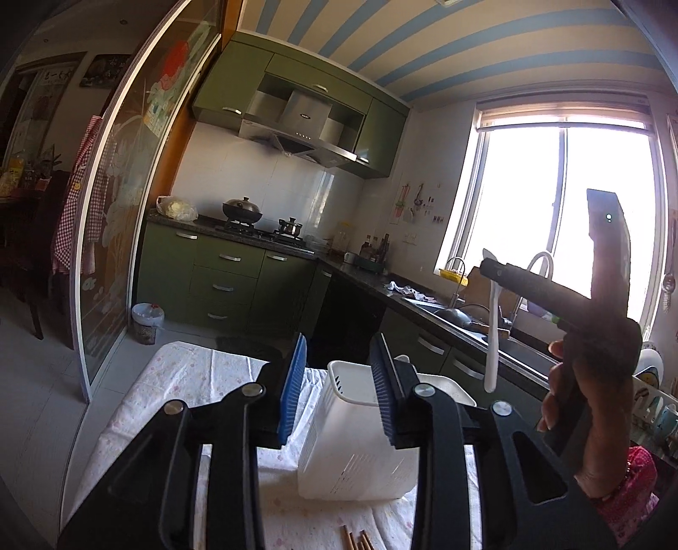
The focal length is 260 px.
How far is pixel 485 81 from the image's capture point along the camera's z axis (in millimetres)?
1226

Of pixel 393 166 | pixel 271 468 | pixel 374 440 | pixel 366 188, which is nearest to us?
pixel 374 440

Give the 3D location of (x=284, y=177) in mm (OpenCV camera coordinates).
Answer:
(-472, -908, 2204)

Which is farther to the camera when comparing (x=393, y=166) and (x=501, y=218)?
(x=393, y=166)

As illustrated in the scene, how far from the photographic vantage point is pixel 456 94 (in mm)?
1551

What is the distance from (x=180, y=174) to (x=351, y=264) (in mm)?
1665

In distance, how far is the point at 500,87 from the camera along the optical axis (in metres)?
1.20

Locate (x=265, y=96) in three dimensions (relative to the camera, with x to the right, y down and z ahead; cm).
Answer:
(-64.8, -163.8, 187.6)

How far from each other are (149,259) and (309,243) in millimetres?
1410

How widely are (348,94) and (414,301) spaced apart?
1.78 metres

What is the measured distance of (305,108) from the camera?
5.873ft

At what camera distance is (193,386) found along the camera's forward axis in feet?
1.07

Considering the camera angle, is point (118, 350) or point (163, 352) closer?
point (163, 352)

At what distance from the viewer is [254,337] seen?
1.93m

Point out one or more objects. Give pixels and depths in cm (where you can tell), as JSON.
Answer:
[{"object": "white slotted utensil holder", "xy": [360, 444], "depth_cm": 18.7}, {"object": "cloth-covered table", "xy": [191, 381], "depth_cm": 33.4}, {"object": "white spoon", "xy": [490, 339]}]

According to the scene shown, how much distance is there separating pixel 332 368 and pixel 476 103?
7.136ft

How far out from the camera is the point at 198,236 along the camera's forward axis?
1.54m

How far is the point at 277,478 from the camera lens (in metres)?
0.22
